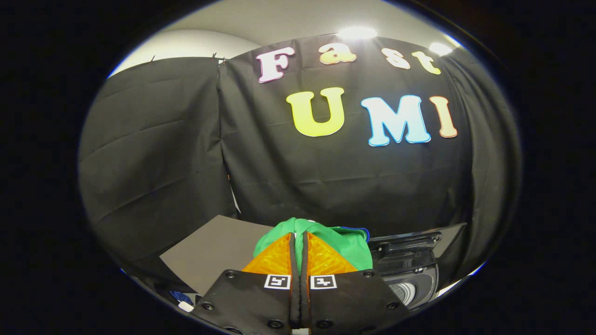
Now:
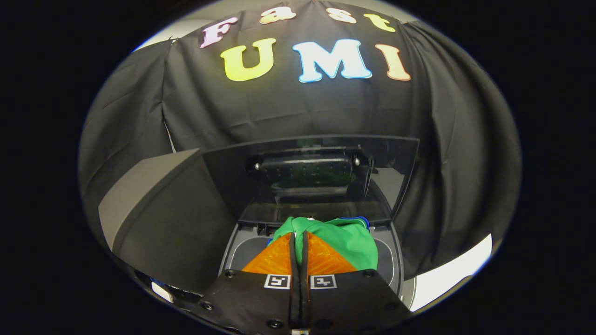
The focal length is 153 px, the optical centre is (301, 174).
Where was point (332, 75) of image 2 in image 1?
[398, 140]
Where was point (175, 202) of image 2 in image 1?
hidden
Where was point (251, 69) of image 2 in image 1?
[322, 124]
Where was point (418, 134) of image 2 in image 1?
[458, 186]
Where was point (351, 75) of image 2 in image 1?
[414, 140]
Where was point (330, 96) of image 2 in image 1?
[395, 161]
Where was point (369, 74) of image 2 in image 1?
[428, 138]
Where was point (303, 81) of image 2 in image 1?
[372, 145]
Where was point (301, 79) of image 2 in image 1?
[371, 142]
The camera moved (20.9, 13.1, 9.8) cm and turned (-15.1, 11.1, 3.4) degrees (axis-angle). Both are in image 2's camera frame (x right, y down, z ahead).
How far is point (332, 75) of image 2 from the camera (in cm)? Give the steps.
Match in image 1: (398, 140)
Lens distortion: too large to triangulate
Depth: about 57.3 cm
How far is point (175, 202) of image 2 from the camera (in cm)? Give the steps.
Match in image 1: hidden, so can't triangulate
Depth: about 18.6 cm
